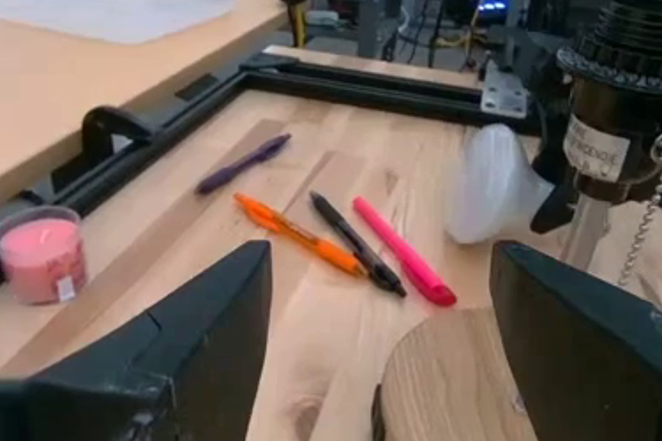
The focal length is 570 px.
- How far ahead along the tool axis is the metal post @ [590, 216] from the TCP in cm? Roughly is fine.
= 10
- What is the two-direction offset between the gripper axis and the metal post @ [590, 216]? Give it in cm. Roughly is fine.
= right: 9, down: 4
